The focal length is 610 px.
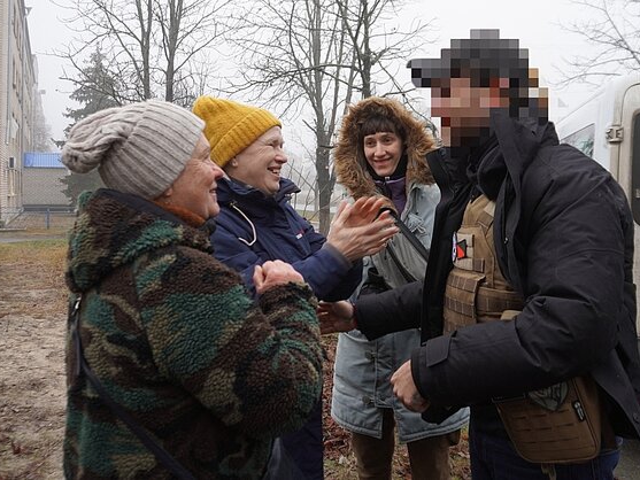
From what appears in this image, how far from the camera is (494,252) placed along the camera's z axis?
1682mm

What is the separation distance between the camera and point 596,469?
1.65m

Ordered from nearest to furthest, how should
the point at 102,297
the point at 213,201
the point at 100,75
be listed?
the point at 102,297
the point at 213,201
the point at 100,75

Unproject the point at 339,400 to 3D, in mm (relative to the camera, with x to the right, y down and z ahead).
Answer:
(97, 784, 2991)

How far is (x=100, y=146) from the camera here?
1.43 m

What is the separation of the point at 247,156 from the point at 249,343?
1.17 meters

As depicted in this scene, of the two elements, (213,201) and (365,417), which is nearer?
(213,201)

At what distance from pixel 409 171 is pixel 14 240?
20.1 m

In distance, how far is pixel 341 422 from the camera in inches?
116

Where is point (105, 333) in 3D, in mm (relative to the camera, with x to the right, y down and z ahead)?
(-467, 204, 1349)

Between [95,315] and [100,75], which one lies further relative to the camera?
[100,75]

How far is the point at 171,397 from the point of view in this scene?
1.36 meters

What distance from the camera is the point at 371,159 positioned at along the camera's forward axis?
3.17 meters

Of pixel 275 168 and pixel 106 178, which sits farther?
pixel 275 168

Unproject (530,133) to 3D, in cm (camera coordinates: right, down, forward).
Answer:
(58, -30, 168)

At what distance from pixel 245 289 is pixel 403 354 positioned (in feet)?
5.44

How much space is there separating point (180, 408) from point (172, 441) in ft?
0.25

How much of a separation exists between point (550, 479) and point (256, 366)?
896mm

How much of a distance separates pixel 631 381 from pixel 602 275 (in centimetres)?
44

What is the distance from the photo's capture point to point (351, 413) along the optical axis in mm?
2928

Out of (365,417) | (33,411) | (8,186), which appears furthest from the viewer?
(8,186)

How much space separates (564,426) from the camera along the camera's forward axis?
1556mm

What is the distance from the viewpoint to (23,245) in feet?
61.2
